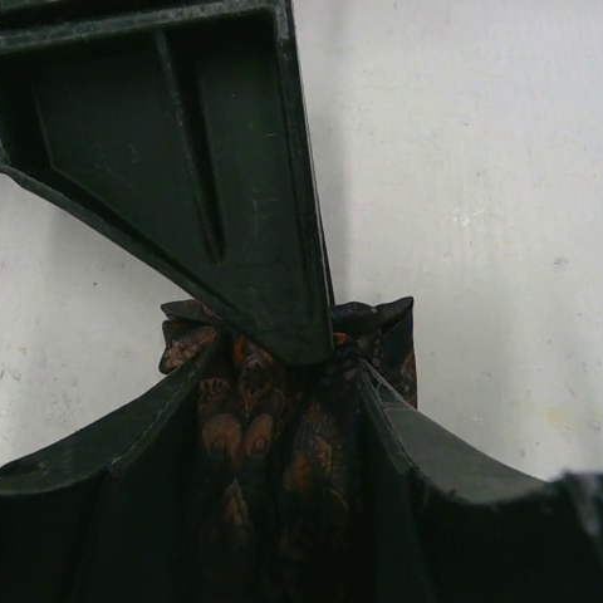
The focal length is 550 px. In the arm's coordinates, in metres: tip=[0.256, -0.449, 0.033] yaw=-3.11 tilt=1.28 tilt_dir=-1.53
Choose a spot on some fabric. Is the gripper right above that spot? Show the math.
Fabric: at (282, 540)
Going straight down, the gripper lands at: (281, 370)
Offset right in the picture ≈ 0.002 m
Offset up in the picture ≈ -0.043 m
Picture right, in the arm's axes = (cos(yaw), sin(yaw)) = (cos(-3.11), sin(-3.11)) = (-1.000, -0.032)
Picture up, in the arm's axes = (-sin(yaw), cos(yaw)) = (0.032, -1.000)
Move = offset right × picture right + offset up × picture up = 0.002 × (-1.000, -0.032) + (-0.043) × (0.032, -1.000) = (-0.003, 0.043) m
New position = tip + move = (0.256, -0.449) + (-0.003, 0.043) = (0.253, -0.406) m
Distance to move = √((-0.003)² + 0.043²) = 0.043 m
Lined up (within 0.02 m)? 0.043 ≥ 0.02, so no
